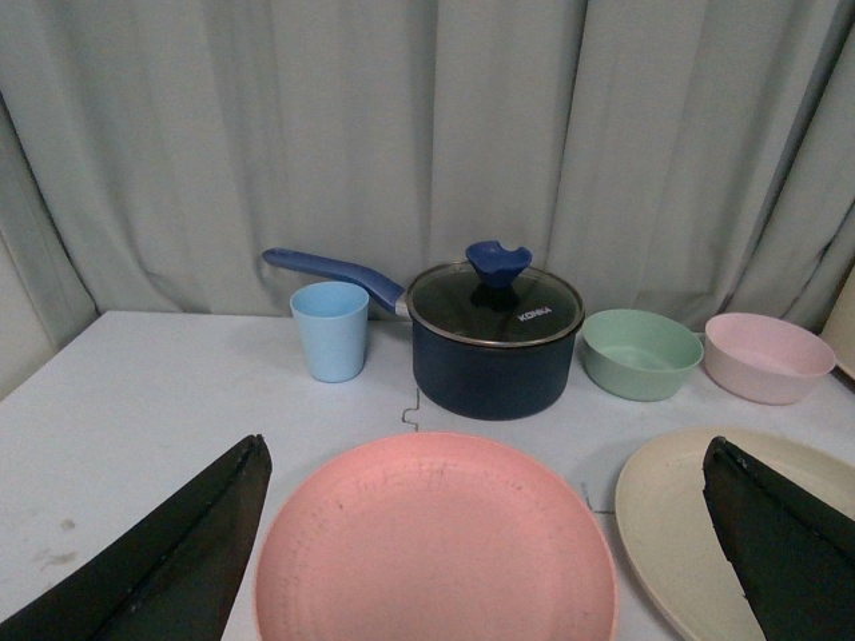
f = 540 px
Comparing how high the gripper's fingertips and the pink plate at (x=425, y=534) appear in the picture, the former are higher.
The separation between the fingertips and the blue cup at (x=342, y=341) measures 42.9 cm.
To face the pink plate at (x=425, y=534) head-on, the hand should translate 1.0 cm to the left and 25.6 cm down.
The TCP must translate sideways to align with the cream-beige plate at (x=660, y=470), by 18.3 cm to the right.
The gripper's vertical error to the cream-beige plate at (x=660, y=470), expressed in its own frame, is 24.9 cm down.
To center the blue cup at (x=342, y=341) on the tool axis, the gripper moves 9.0 cm to the left and 20.2 cm down.
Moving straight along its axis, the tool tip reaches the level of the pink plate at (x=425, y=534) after 18.4 cm.
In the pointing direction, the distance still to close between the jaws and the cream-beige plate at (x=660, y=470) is 24.0 cm.
